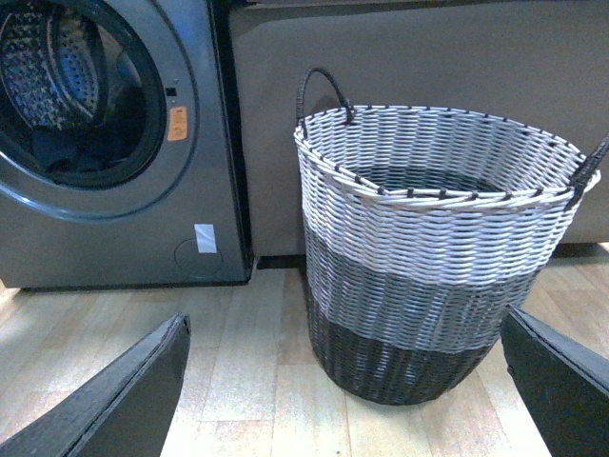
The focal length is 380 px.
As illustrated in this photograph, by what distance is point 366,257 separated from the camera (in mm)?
476

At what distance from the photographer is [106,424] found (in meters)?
0.069

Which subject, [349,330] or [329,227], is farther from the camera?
[349,330]

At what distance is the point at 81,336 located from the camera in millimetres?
785

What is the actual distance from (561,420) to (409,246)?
366 mm

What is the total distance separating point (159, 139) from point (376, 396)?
594mm

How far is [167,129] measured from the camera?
680 mm

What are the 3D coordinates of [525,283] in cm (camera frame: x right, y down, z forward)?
(28.2, 6.4, 48.1)

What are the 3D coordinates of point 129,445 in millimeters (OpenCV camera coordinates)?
(-35, 42, 75)

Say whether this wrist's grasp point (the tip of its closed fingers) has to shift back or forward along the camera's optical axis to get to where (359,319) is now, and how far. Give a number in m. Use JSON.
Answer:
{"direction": "forward", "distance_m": 0.448}

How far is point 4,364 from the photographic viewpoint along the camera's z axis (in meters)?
0.730

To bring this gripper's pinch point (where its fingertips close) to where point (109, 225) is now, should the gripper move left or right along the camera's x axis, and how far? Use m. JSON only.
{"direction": "left", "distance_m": 0.426}

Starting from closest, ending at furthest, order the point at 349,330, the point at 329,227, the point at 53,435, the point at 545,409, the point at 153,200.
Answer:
1. the point at 53,435
2. the point at 545,409
3. the point at 329,227
4. the point at 349,330
5. the point at 153,200

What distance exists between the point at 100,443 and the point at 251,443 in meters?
0.601

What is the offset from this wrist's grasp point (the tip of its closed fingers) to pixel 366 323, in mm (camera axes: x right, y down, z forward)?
(81, 107, 444)

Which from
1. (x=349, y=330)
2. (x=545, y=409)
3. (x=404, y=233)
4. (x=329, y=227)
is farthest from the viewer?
(x=349, y=330)

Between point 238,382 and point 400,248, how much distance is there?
0.422 metres

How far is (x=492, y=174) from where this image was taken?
68.3cm

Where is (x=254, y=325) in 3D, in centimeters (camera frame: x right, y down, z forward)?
(-10.7, 19.6, 80.9)

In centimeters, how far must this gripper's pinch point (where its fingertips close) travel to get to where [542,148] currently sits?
62.5

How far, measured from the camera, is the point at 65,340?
2.559ft

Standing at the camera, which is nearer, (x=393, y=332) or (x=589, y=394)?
(x=589, y=394)

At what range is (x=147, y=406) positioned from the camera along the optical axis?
8.1 centimetres

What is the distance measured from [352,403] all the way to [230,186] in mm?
456

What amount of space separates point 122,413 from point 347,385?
63.0 centimetres

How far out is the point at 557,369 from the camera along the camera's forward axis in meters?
0.079

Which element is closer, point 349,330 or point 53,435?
point 53,435
